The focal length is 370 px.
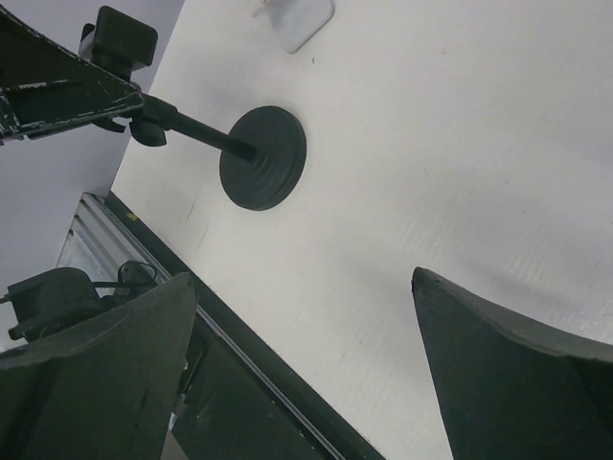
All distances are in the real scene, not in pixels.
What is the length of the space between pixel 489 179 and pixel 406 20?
0.17 m

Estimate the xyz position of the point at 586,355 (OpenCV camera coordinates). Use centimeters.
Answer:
(4.9, 2.1, 6.5)

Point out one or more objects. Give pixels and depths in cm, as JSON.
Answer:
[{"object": "stem", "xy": [201, 129], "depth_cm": 33.6}]

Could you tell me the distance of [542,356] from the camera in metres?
0.07

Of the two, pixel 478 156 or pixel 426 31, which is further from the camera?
pixel 426 31

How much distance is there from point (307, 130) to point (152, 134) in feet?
0.48

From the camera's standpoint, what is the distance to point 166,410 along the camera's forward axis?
117 mm

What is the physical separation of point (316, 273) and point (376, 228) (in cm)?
7.1

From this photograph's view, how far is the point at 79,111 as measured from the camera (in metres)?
0.24

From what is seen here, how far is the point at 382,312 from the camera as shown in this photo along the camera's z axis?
30.3cm

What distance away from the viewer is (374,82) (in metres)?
0.34

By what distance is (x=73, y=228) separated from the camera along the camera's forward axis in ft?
2.11

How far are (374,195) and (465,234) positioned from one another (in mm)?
84

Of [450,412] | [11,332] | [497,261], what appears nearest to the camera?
[450,412]

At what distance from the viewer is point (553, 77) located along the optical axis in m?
0.26

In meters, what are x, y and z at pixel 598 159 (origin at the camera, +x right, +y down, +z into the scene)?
(0.184, -0.048, 0.235)

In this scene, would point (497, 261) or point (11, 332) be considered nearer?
point (497, 261)

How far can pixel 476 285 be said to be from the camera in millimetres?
265
